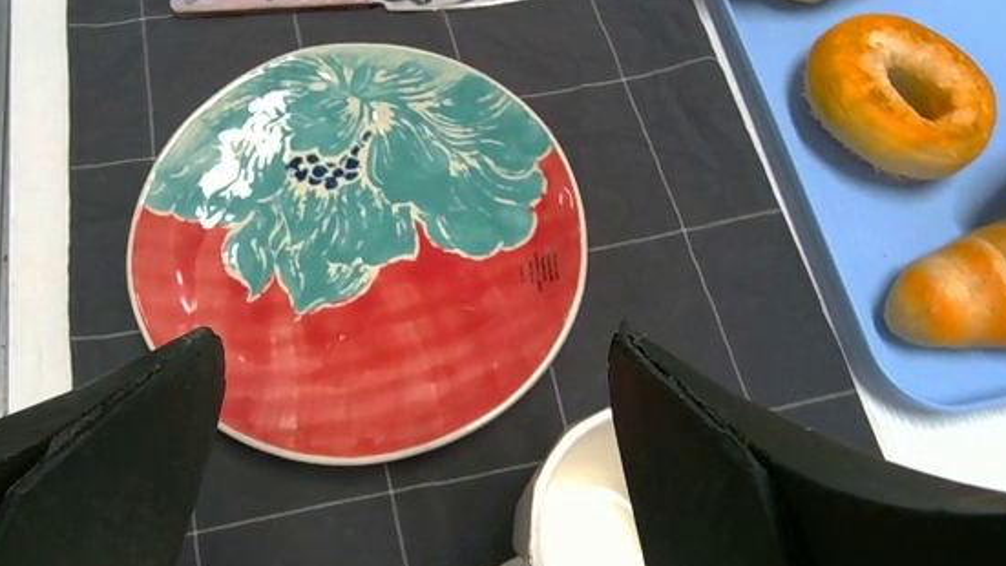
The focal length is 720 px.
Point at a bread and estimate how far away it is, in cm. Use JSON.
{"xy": [966, 285], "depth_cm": 32.8}
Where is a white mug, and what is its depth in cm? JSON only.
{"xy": [592, 552], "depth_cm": 29.9}
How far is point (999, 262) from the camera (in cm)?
33.0
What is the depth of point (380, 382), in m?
0.329
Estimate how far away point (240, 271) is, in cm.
35.0
